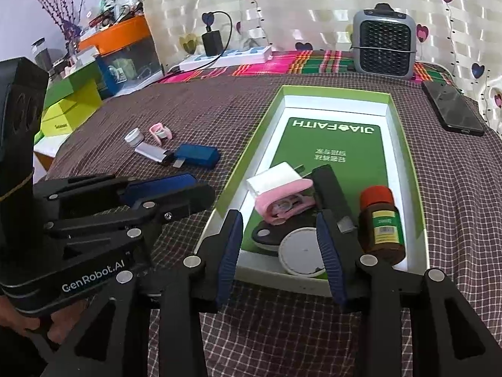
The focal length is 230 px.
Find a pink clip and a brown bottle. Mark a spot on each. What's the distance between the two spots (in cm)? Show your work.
Pink clip: at (284, 201), depth ≈ 17.2 cm
Brown bottle: at (380, 231), depth ≈ 13.2 cm
Difference across the image ≈ 6.2 cm
Depth difference = 17.2 − 13.2 = 4.0 cm
Distance = √(difference across the image² + depth difference²) = √(6.2² + 4.0²) = 7.4 cm
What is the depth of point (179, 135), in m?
0.311
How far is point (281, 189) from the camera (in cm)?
17.7
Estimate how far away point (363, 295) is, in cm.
6.3
